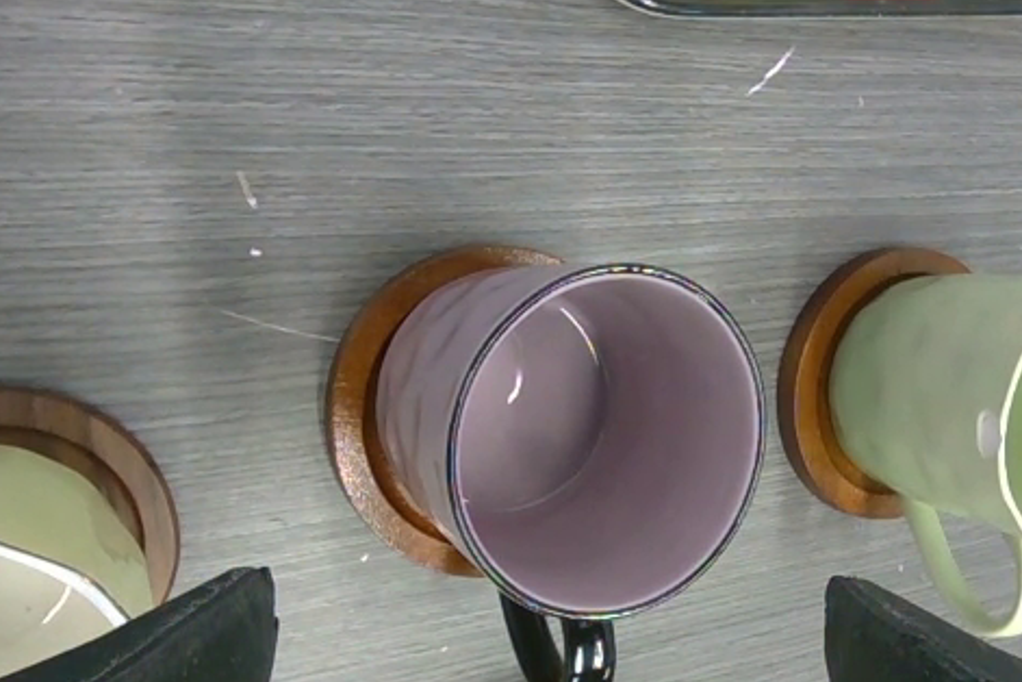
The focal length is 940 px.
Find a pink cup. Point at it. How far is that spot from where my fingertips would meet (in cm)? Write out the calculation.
Where the fingertips would meet: pixel (545, 588), depth ≈ 14.9 cm
Pink cup: pixel (571, 405), depth ≈ 31.5 cm
Ahead = object depth − fingertip depth = 31.5 − 14.9 = 16.6 cm
Right of the fingertips ≈ 0.6 cm
Down from the fingertips ≈ -4.1 cm
Distance = √(ahead² + right² + down²) = √(16.6² + 0.6² + (-4.1)²) = 17.1 cm
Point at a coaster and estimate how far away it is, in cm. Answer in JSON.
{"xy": [851, 491], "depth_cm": 37.8}
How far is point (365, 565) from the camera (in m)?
0.312
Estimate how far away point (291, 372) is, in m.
0.288
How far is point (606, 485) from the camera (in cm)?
29.9
